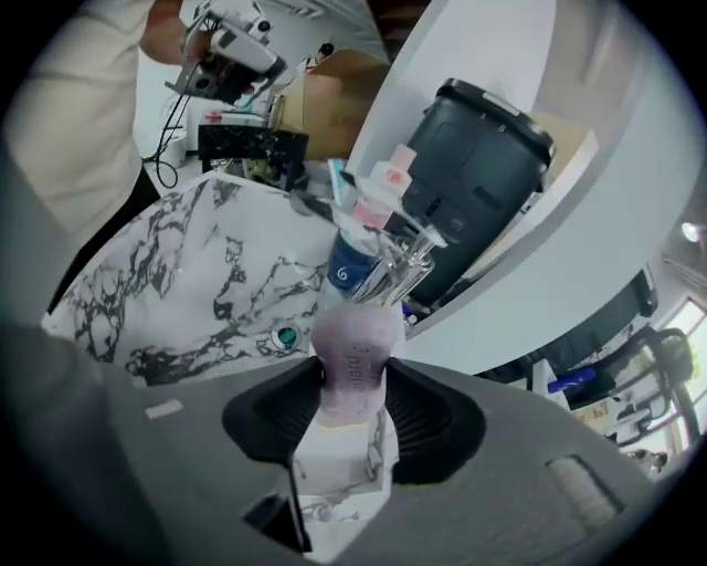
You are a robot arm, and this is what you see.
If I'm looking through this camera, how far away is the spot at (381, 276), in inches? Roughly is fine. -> About 6 in
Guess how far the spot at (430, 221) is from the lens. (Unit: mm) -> About 629 mm
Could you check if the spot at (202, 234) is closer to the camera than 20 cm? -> No
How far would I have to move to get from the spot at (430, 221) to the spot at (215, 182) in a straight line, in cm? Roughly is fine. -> About 71 cm
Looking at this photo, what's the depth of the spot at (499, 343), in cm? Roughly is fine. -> About 34 cm
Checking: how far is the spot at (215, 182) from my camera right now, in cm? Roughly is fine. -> About 27 cm
